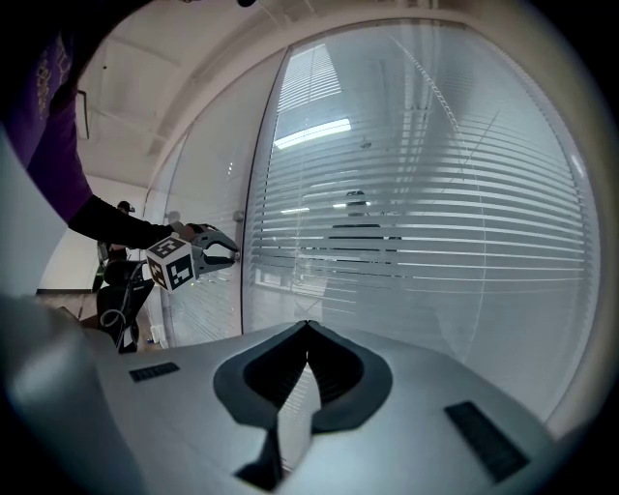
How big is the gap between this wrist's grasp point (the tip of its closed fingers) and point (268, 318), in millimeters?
275

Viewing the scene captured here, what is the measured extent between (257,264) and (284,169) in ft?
0.828

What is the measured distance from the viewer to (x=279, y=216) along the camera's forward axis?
1.118 feet

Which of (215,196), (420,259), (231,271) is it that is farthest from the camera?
(215,196)

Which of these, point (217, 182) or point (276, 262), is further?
point (217, 182)

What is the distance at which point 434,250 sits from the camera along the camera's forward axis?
0.654 ft

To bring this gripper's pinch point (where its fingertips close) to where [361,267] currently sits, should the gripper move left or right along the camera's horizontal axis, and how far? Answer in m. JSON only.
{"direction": "right", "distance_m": 0.100}

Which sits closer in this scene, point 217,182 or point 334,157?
point 334,157

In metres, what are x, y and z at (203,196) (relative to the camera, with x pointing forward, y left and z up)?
(0.531, 0.456, 0.219)

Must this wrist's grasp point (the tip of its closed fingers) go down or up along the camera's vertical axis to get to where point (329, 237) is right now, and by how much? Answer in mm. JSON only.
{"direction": "up", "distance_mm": 73}

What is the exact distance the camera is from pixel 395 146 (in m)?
0.235

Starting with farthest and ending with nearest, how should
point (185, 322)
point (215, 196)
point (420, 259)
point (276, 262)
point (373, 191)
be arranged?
point (185, 322)
point (215, 196)
point (276, 262)
point (373, 191)
point (420, 259)

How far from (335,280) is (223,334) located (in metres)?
0.437

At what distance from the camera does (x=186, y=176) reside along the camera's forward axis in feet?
2.298

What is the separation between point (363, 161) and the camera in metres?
0.262

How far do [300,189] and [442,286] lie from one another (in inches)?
13.37

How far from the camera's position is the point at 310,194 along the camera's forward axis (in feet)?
1.009

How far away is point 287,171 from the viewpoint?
1.116 ft

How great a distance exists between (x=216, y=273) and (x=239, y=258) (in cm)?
14.8

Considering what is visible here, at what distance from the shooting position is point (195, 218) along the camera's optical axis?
0.549 metres

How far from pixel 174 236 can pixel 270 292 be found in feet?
0.766

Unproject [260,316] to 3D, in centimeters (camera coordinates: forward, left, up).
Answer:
(34.5, 12.5, -17.8)

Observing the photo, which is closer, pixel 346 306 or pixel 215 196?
pixel 346 306

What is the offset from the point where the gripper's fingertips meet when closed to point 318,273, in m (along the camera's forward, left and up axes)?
(0.181, -0.025, 0.002)

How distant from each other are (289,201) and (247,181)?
174 millimetres

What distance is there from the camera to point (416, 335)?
0.644 feet

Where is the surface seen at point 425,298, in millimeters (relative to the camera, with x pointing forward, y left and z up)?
(199, -193, -85)
